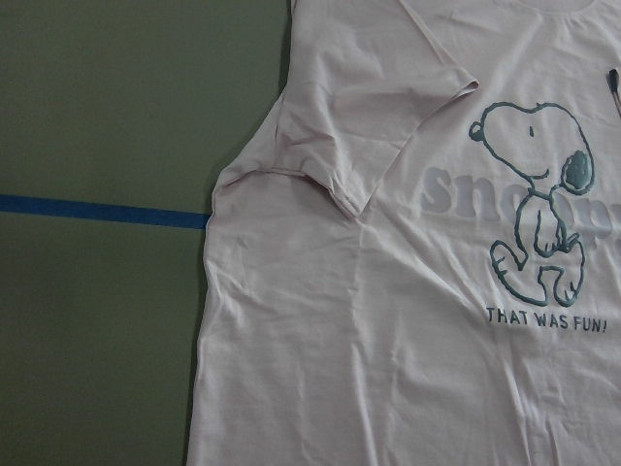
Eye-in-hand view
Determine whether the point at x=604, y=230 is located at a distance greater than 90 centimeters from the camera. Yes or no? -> No.
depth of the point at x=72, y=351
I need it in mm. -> About 254 millimeters.
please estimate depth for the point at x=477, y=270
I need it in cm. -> About 33.3 centimeters.
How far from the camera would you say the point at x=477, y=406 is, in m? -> About 0.313 meters.
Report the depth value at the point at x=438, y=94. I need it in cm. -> About 35.1 centimeters.
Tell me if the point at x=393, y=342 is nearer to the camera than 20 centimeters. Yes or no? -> No.
